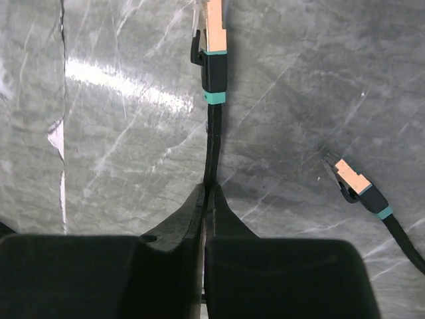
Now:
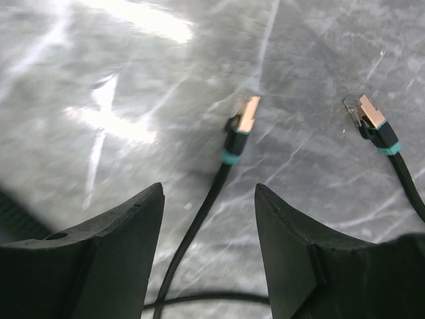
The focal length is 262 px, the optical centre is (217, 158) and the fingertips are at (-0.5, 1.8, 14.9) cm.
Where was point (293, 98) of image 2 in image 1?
[254, 144]
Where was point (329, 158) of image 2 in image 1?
[302, 204]
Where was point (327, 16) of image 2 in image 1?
[287, 52]
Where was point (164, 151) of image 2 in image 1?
[125, 191]
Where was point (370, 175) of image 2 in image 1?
[354, 222]
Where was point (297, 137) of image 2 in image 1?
[263, 183]
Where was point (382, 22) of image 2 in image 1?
[362, 58]
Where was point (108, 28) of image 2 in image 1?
[43, 76]
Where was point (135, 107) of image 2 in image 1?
[88, 153]
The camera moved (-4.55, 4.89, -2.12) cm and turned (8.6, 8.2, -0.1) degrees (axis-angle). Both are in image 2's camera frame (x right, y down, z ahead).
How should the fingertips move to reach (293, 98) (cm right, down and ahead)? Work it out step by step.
Same point in image 1: (254, 144)
Lens distortion: small
With the camera's turn undone = (254, 144) rotated by (-8.6, -8.2, 0.1) degrees = (216, 183)
Shift in y = 183 - 98 = 85 px
Pixels from centre = 183 - 158 = 25 px
Depth = (focal length * move down - pixels from centre * move ahead) / shift = (262 * 4.89 - 25 * (-2.12)) / 85 = (1281.18 - (-53)) / 85 = 1334.18 / 85 = 15.7 cm
Right of the camera = (x - centre x) * depth / focal length = (293 - 217) * 15.7 / 262 = 4.6 cm
Down from the camera = (y - centre y) * depth / focal length = (98 - 158) * 15.7 / 262 = -3.6 cm
Offset = (right, down, depth) - fingertips = (4.6, -3.6, 15.7) - (-0.5, 1.8, 14.9) = (5.1, -5.4, 0.8) cm
Between the fingers? no
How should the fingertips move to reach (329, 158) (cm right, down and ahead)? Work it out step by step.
Same point in image 1: (302, 204)
Lens distortion: small
With the camera's turn undone = (302, 204) rotated by (-8.6, -8.2, 0.1) degrees = (264, 244)
Shift in y = 244 - 158 = 86 px
Pixels from centre = 244 - 158 = 86 px
Depth = (focal length * move down - pixels from centre * move ahead) / shift = (262 * 4.89 - 86 * (-2.12)) / 86 = (1281.18 - (-182.32)) / 86 = 1463.5 / 86 = 17.0 cm
Right of the camera = (x - centre x) * depth / focal length = (329 - 217) * 17.0 / 262 = 7.3 cm
Down from the camera = (y - centre y) * depth / focal length = (158 - 158) * 17.0 / 262 = 0.0 cm
Offset = (right, down, depth) - fingertips = (7.3, 0.0, 17.0) - (-0.5, 1.8, 14.9) = (7.8, -1.8, 2.1) cm
Between the fingers? no
